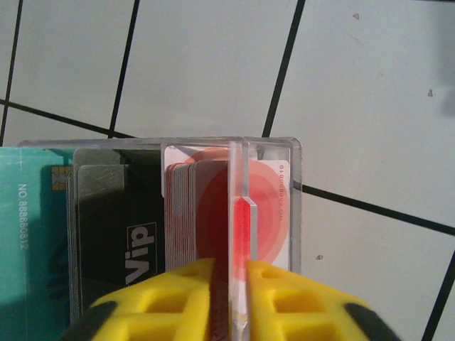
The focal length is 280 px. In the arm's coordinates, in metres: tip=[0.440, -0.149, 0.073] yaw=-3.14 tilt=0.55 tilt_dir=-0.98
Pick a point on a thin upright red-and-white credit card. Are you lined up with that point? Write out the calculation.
Thin upright red-and-white credit card: at (242, 234)
Where the gripper would land: (248, 254)
Gap right in the image ~ -0.001 m
Gap up in the image ~ 0.009 m
Image right, in the arm's axes = (cos(yaw), sin(yaw)) = (cos(-3.14), sin(-3.14)) = (-1.000, -0.002)
Image up, in the arm's axes = (-sin(yaw), cos(yaw)) = (0.002, -1.000)
Move = gap right * image right + gap up * image up = -0.001 * (-1.000, -0.002) + 0.009 * (0.002, -1.000) = (0.001, -0.009) m
Goal = tip + move = (0.440, -0.149) + (0.001, -0.009) = (0.441, -0.158) m
Distance to move = sqrt(0.001**2 + (-0.009)**2) = 0.009 m
Lined up (within 0.02 m)? 0.009 < 0.02, so yes
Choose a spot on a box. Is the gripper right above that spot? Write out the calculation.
Box: at (295, 171)
Where the gripper would land: (248, 254)
Gap right in the image ~ 0.015 m
Gap up in the image ~ 0.034 m
Image right, in the arm's axes = (cos(yaw), sin(yaw)) = (cos(-3.14), sin(-3.14)) = (-1.000, -0.002)
Image up, in the arm's axes = (-sin(yaw), cos(yaw)) = (0.002, -1.000)
Move = gap right * image right + gap up * image up = 0.015 * (-1.000, -0.002) + 0.034 * (0.002, -1.000) = (-0.015, -0.034) m
Goal = tip + move = (0.440, -0.149) + (-0.015, -0.034) = (0.425, -0.183) m
Distance to move = sqrt((-0.015)**2 + (-0.034)**2) = 0.037 m
Lined up (within 0.02 m)? 0.037 >= 0.02, so no
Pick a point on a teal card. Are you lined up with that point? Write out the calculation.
Teal card: at (32, 234)
Where the gripper would land: (248, 254)
Gap right in the image ~ -0.087 m
Gap up in the image ~ 0.007 m
Image right, in the arm's axes = (cos(yaw), sin(yaw)) = (cos(-3.14), sin(-3.14)) = (-1.000, -0.002)
Image up, in the arm's axes = (-sin(yaw), cos(yaw)) = (0.002, -1.000)
Move = gap right * image right + gap up * image up = -0.087 * (-1.000, -0.002) + 0.007 * (0.002, -1.000) = (0.087, -0.007) m
Goal = tip + move = (0.440, -0.149) + (0.087, -0.007) = (0.527, -0.156) m
Distance to move = sqrt(0.087**2 + (-0.007)**2) = 0.087 m
Lined up (within 0.02 m)? 0.087 >= 0.02, so no
